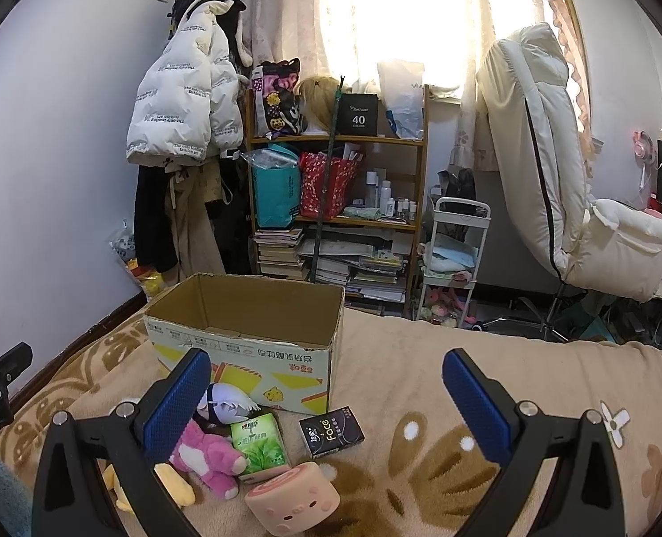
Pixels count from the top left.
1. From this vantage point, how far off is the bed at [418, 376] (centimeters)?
approximately 37.2 cm
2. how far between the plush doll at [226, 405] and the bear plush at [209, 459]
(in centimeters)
approximately 6.6 cm
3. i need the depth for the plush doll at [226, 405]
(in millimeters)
approximately 254 mm
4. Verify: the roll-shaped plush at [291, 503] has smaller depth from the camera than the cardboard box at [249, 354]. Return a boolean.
true
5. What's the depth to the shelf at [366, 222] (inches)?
approximately 41.4 in
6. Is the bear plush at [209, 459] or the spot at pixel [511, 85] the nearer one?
the bear plush at [209, 459]
